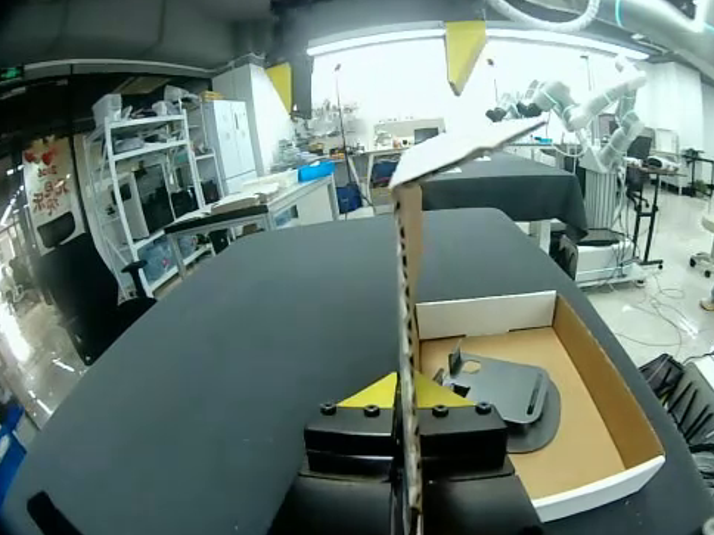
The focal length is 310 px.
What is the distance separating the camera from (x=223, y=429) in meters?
0.234

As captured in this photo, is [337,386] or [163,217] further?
[163,217]

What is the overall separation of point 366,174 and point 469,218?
12.644ft

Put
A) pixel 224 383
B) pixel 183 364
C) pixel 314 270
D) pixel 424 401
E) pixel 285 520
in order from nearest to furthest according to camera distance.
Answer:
pixel 285 520 < pixel 424 401 < pixel 224 383 < pixel 183 364 < pixel 314 270

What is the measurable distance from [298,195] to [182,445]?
5.248ft

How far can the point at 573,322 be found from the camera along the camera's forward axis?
0.211 meters

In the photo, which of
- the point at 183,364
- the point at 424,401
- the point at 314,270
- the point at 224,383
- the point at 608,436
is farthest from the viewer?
the point at 314,270

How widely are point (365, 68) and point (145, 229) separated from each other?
3624 mm

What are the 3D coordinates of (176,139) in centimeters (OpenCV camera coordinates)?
(-205.5, -138.3, 281.5)

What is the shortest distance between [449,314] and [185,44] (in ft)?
13.953

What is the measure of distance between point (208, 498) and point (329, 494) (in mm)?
196

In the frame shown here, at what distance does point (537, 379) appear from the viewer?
185 mm

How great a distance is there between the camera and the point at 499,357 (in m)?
0.235

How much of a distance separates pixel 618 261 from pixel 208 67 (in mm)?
5063

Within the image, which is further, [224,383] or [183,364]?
[183,364]

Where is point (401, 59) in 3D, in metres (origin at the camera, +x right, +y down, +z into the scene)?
(0.538, -3.019, 3.751)

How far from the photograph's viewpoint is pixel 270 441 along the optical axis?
0.717 feet

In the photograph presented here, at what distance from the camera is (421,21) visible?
3122 millimetres

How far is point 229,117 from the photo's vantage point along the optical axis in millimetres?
3441

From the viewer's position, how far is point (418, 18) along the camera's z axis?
3101 mm

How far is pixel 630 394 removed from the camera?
0.122 meters

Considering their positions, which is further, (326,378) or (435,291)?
(435,291)

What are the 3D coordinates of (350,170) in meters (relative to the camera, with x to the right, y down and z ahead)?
(-0.116, -1.355, 4.209)
